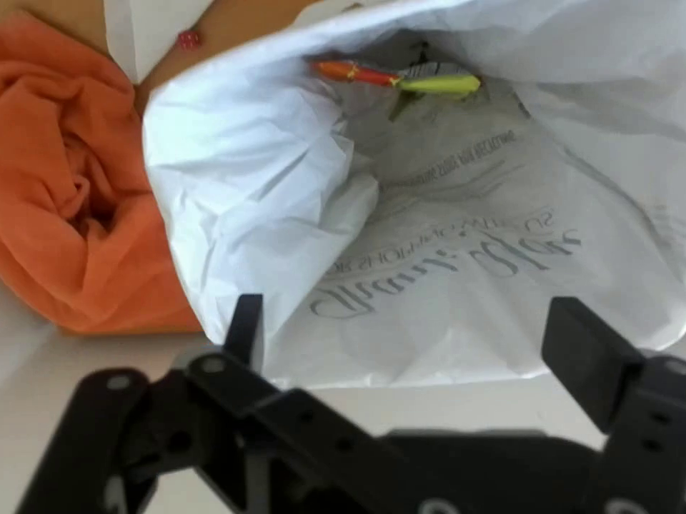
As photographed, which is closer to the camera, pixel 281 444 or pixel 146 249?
pixel 281 444

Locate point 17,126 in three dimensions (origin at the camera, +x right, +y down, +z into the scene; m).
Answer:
(-0.326, -0.131, 0.504)

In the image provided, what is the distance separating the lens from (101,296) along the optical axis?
0.54 m

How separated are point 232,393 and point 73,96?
542 millimetres

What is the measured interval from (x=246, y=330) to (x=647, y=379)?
0.09 meters

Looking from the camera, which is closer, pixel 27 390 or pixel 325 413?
pixel 325 413

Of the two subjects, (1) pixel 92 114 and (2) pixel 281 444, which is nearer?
(2) pixel 281 444

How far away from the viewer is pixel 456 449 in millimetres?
93

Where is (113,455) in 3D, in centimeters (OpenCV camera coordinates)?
(-3.8, 3.3, 8.5)

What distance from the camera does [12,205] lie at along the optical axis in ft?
1.64

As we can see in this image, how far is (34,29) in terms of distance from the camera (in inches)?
20.56

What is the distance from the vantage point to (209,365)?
11.2 cm

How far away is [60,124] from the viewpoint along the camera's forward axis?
53.2 cm

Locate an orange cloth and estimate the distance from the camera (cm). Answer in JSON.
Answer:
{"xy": [36, 171], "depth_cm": 51.0}

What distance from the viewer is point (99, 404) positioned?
0.317 feet

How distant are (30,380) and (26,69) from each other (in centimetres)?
41.4

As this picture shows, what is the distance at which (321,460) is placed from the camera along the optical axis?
0.08 metres

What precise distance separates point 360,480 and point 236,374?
44 millimetres
